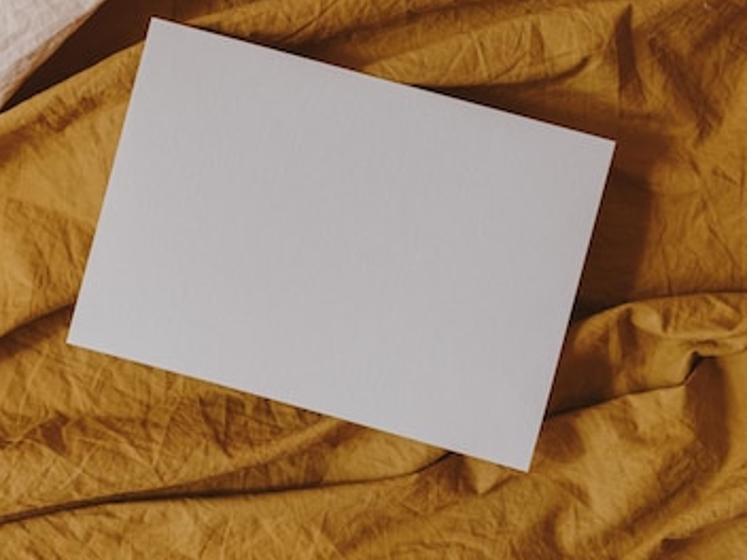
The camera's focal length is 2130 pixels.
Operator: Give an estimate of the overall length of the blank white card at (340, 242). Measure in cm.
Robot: It's about 20.8 cm long.
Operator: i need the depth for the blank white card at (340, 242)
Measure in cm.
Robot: Close to 92.7 cm.
